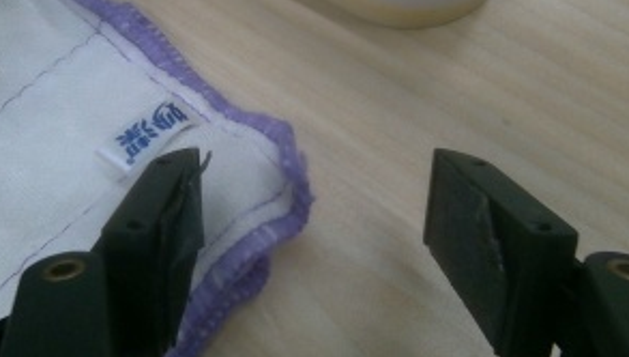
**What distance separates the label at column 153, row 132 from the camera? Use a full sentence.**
The estimated depth of the label at column 153, row 132 from the camera is 13.0 cm.

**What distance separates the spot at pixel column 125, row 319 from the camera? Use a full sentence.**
The estimated depth of the spot at pixel column 125, row 319 from the camera is 6.8 cm.

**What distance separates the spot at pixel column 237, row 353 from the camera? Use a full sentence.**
The estimated depth of the spot at pixel column 237, row 353 from the camera is 12.0 cm.

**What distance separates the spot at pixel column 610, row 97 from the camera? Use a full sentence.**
The estimated depth of the spot at pixel column 610, row 97 from the camera is 14.6 cm.

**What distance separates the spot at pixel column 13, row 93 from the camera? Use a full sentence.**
The estimated depth of the spot at pixel column 13, row 93 from the camera is 13.2 cm.

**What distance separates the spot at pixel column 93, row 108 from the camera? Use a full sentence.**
The estimated depth of the spot at pixel column 93, row 108 from the camera is 13.2 cm.

